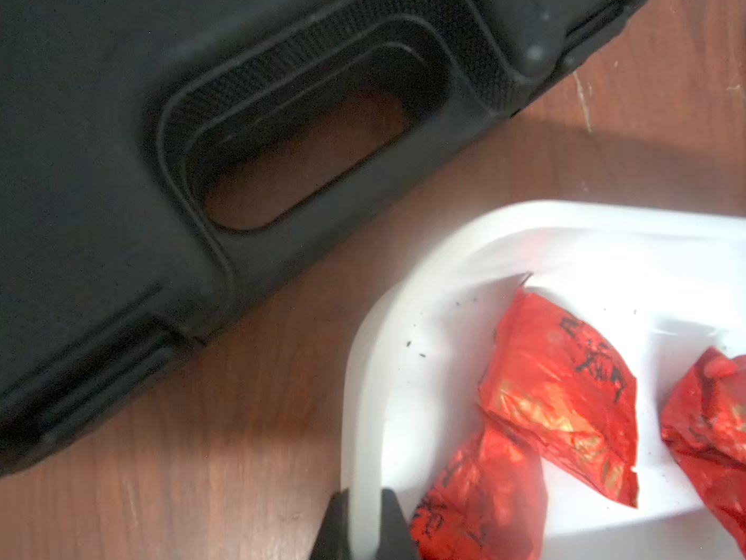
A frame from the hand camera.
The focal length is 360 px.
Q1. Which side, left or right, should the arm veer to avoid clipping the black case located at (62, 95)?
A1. right

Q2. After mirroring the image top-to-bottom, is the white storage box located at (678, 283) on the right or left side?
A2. right

